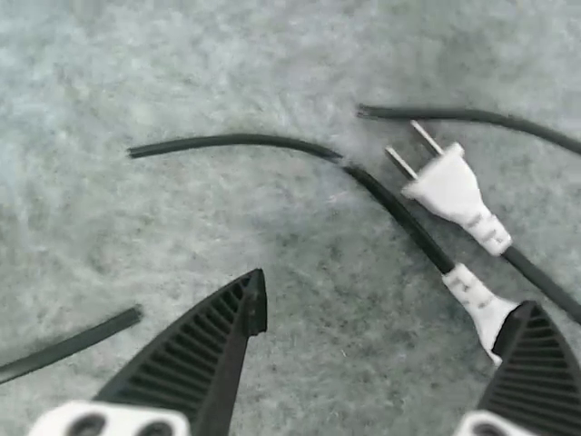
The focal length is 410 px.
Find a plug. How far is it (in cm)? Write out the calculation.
Position in the image: (445, 186)
Endpoints: (436, 214), (469, 165)
Apparent size = sqrt((469 - 436)**2 + (214 - 165)**2) = 59 px
Physical size ~ 2.0 cm
Distance from the camera = focal length * physical size / apparent size = 410 * 2.0 / 59 = 13.9 cm
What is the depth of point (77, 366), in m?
0.137
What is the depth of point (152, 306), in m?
0.140
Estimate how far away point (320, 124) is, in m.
0.150
